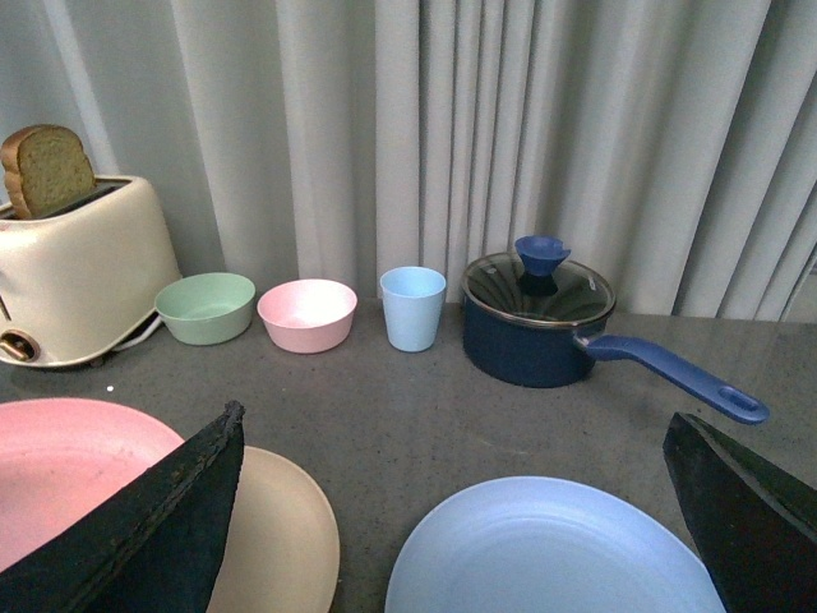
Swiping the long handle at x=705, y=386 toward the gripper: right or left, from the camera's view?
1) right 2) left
2) left
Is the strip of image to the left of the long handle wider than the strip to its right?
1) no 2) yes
2) yes
